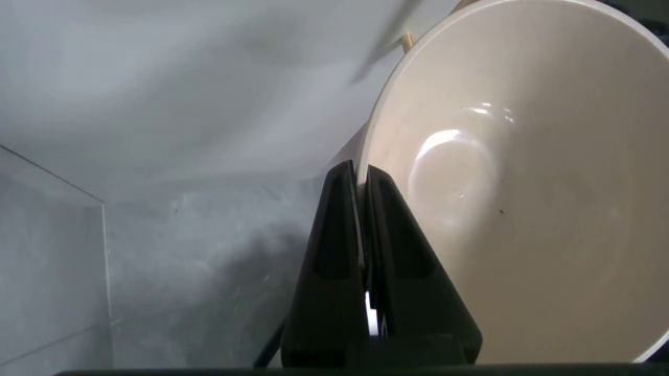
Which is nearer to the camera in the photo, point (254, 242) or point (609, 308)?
point (609, 308)

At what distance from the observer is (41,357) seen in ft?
1.40

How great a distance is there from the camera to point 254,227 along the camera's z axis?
0.75 m

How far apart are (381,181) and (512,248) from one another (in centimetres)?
10.3

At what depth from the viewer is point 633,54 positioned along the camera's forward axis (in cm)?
13.1

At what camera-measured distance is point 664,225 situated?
0.14 meters

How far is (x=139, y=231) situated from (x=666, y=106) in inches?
29.82

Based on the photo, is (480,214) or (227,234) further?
(227,234)

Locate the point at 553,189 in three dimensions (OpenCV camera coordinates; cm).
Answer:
(10.8, -0.2, 16.7)

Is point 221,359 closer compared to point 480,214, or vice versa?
point 480,214

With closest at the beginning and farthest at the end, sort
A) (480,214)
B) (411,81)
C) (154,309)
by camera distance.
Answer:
(411,81), (480,214), (154,309)

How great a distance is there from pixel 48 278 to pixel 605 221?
59.9cm

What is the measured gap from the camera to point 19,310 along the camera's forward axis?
0.39 m

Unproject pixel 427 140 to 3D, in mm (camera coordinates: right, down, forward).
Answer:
(44, -25, 160)

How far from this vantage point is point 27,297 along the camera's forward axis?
0.41 metres

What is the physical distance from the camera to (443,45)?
124 mm

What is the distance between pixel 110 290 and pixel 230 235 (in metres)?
0.24

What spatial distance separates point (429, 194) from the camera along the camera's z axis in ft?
0.54

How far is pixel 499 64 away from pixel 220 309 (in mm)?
692

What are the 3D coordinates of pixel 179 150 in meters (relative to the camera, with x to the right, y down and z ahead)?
(-0.179, -0.049, 0.397)

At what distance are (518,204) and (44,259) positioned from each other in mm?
560

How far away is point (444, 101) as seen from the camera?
15.2cm

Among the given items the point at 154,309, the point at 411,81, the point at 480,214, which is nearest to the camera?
the point at 411,81
